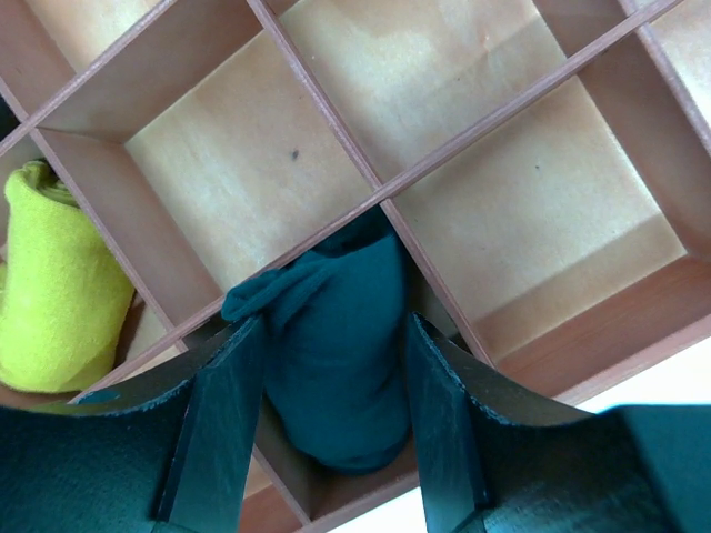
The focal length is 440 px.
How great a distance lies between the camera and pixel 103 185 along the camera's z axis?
15.7cm

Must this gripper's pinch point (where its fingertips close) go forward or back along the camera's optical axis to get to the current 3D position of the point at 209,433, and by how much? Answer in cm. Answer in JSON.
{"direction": "back", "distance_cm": 5.9}

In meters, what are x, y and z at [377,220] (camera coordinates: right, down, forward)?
(0.008, -0.016, 0.142)

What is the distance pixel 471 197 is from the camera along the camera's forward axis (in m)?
0.171

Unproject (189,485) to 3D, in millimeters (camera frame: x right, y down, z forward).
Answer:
(-31, 40, 80)

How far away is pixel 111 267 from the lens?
6.56 inches

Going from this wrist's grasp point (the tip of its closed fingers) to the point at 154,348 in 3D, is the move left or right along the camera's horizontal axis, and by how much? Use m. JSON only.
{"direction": "left", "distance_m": 0.063}

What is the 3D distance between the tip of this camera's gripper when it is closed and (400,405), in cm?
3.8

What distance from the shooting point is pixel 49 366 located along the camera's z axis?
6.65 inches

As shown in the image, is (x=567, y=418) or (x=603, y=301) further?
(x=603, y=301)

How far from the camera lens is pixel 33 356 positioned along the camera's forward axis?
0.166 metres

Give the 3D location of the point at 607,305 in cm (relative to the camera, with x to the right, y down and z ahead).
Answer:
(9.8, 1.4, 16.6)

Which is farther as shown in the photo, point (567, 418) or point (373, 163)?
point (373, 163)

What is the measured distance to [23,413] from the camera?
0.136 feet

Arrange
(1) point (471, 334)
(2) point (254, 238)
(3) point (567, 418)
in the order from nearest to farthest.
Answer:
(3) point (567, 418) → (1) point (471, 334) → (2) point (254, 238)

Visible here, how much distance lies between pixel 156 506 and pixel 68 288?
11.7 centimetres

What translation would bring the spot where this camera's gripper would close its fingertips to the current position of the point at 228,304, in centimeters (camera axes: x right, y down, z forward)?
(-3.3, -0.7, -1.3)

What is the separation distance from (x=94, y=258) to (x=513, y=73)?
0.170 meters

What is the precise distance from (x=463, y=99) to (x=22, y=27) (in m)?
0.174

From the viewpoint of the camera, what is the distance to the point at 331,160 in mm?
176

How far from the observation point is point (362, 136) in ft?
0.567

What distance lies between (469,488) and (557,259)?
0.418ft

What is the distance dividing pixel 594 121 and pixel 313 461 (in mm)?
169

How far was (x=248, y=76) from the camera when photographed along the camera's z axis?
0.571 ft

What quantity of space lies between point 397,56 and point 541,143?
2.54 inches

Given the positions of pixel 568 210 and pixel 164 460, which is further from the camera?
pixel 568 210

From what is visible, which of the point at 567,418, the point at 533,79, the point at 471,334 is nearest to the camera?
the point at 567,418
